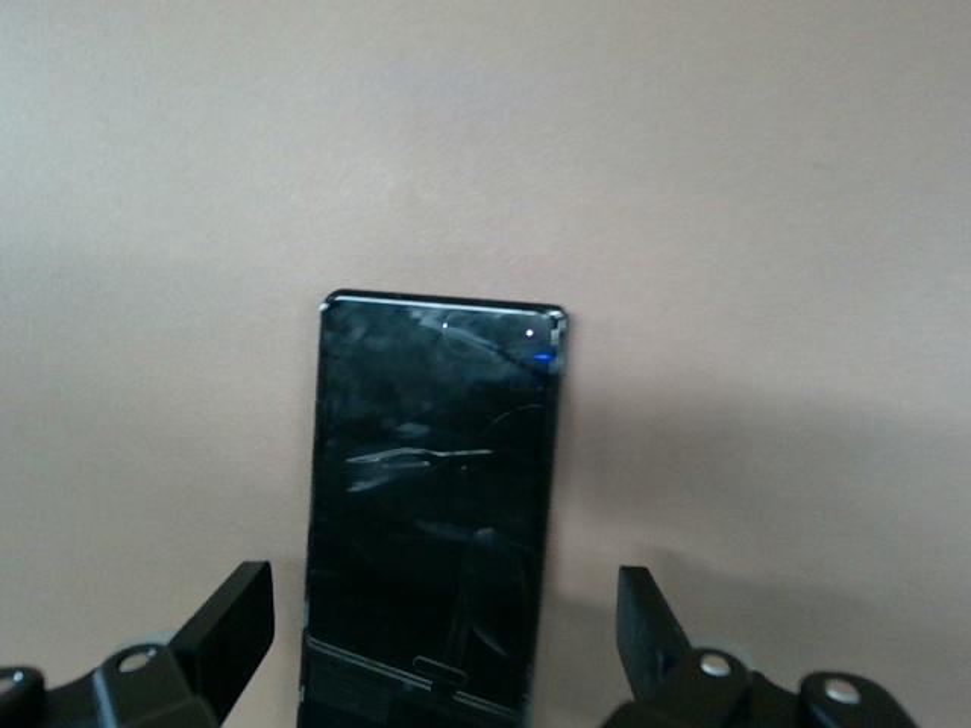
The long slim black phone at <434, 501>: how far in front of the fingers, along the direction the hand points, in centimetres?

1.2 cm.

